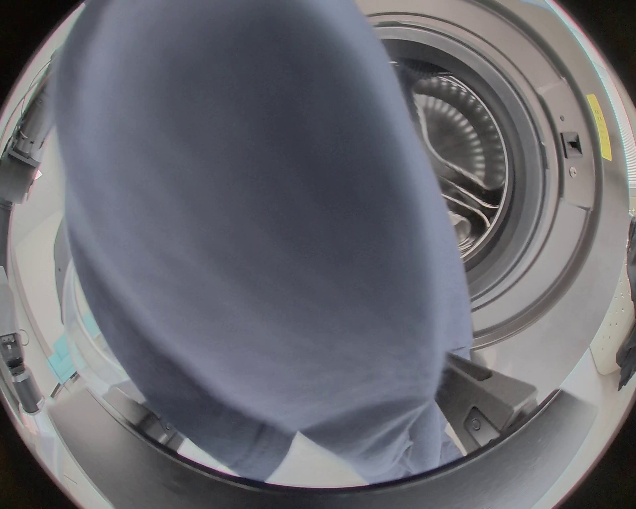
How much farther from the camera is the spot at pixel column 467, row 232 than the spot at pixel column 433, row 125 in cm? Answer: 5.8
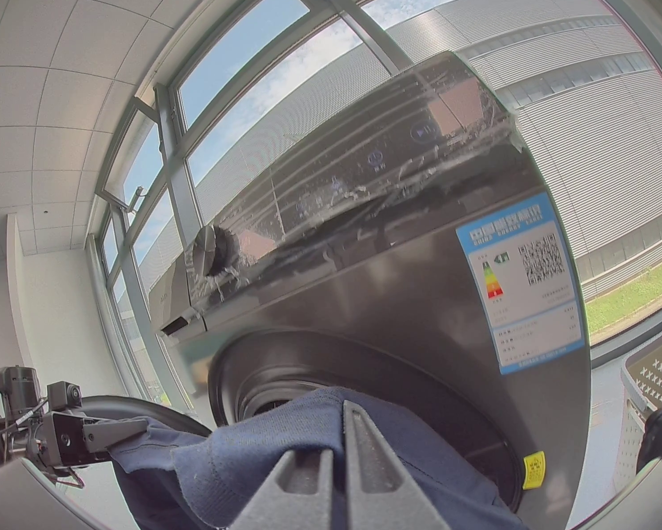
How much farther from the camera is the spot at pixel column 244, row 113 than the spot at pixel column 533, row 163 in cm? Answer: 109.8
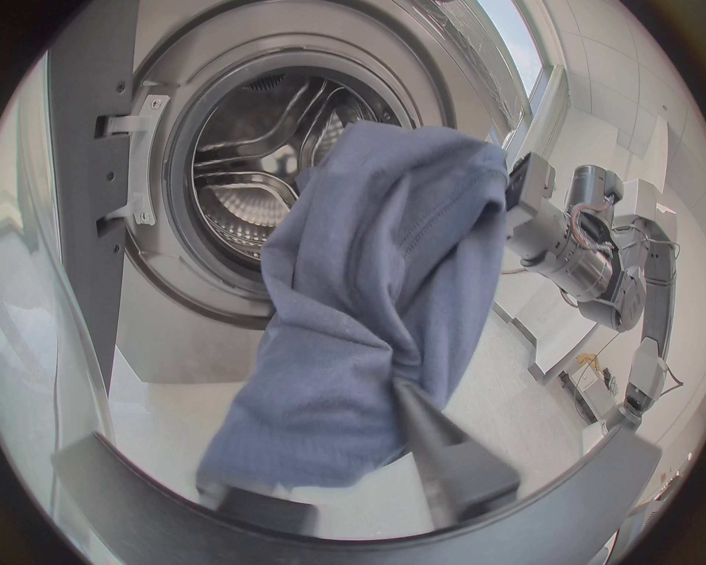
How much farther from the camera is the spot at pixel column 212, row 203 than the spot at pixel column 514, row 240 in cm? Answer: 26.1
